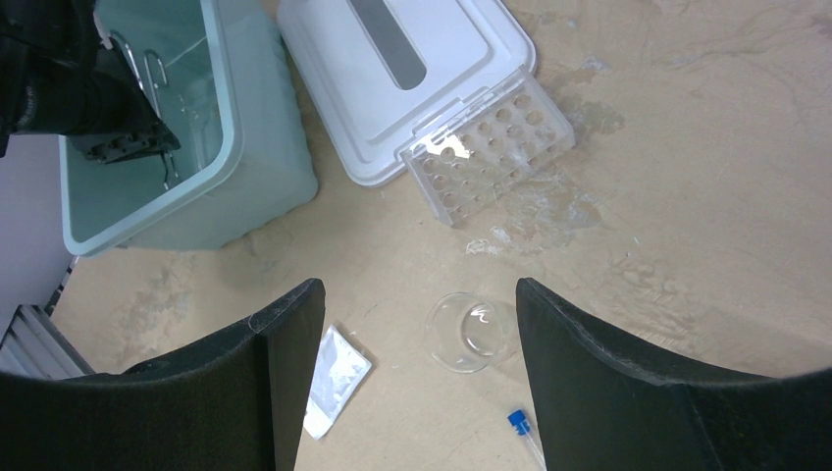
Tell me, which is farther from the gripper's fingertips: the white lid located at <448, 48> or the white packet located at <341, 365>?
A. the white packet
B. the white lid

B. the white lid

Which lateral direction should the end effector move to line up with the teal bin located at <227, 100>?
A. right
B. left

B. left

Choose down or up: on screen, which way is the teal bin located at <227, 100> from the white packet located at <341, 365>?
A. down
B. up

B. up

Will the fingertips stop short of the teal bin located at <227, 100> if the gripper is pushed forward 400 millimetres?
A. Yes
B. No

B. No

